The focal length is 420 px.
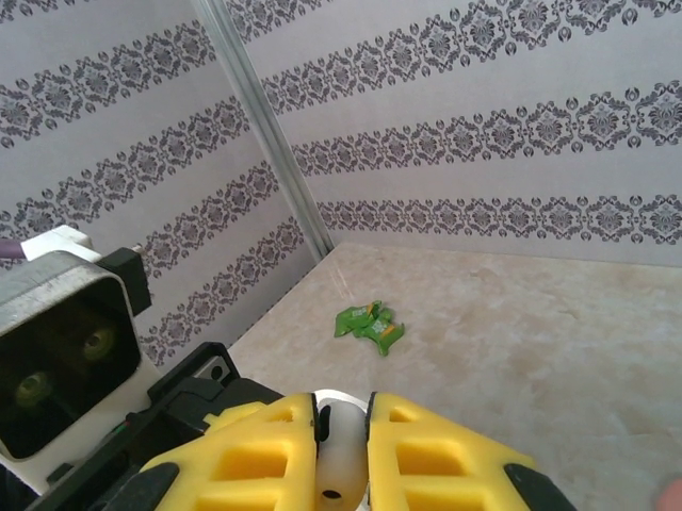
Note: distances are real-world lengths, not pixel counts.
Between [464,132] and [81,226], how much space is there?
0.588m

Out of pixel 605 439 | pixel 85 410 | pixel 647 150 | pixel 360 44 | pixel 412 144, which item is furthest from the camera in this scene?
pixel 412 144

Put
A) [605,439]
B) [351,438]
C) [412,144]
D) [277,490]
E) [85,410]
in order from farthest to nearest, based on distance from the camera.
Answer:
[412,144] > [605,439] > [85,410] > [351,438] > [277,490]

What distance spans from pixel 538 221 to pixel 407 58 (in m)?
0.304

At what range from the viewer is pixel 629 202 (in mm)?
522

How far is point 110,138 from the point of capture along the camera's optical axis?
2.126ft

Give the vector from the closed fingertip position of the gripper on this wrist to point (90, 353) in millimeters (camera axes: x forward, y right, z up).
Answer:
(24, -72, 9)

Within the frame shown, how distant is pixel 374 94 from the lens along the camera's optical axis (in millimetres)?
660

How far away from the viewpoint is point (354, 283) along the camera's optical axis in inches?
30.96

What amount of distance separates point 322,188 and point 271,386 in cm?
42.6

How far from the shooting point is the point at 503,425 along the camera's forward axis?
44.4 cm

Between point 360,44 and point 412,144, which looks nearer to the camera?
point 360,44

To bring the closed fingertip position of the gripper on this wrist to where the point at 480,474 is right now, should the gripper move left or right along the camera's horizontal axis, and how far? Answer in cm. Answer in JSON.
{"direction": "right", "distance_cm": 2.0}

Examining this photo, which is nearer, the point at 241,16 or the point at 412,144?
the point at 412,144

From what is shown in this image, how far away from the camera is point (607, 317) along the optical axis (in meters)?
0.506

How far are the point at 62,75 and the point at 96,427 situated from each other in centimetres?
64.3

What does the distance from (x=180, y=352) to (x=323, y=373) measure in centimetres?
30.1

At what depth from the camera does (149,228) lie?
2.309ft

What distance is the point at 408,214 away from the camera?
771 mm

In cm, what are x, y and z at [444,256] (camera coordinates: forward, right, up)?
(75.0, 18.5, 0.7)

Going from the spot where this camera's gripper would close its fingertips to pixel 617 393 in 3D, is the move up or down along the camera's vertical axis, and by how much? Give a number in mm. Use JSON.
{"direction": "down", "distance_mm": 102}

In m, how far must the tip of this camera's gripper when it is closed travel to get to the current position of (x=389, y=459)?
0.030

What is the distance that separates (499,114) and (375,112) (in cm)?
20.3

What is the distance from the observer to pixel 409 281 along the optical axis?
0.726 meters

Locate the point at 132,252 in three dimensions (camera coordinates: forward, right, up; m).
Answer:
(0.138, -0.069, 0.002)

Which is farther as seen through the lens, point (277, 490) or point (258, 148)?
point (258, 148)

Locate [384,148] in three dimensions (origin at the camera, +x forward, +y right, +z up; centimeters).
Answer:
(71.5, 7.3, 19.0)
